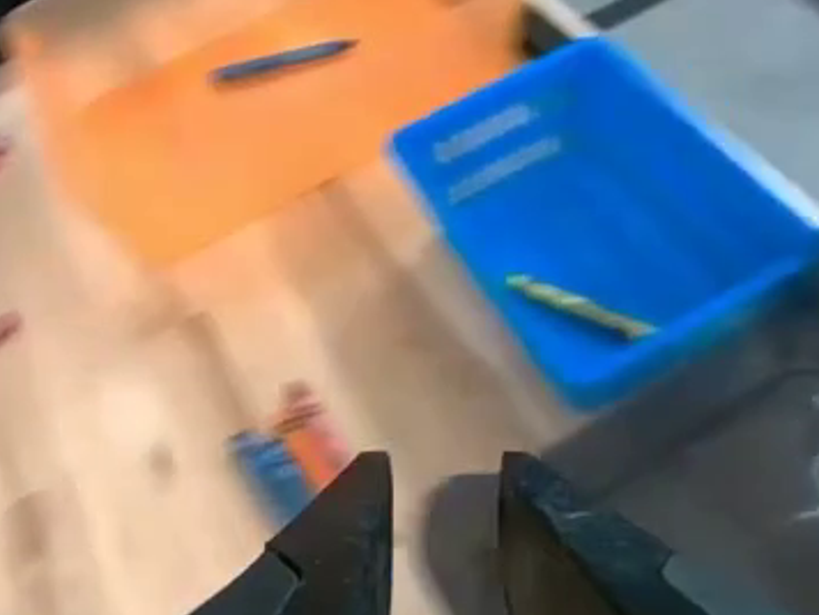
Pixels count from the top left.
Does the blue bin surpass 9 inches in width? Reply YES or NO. NO
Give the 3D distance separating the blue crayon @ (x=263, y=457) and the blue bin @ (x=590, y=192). 8.0 inches
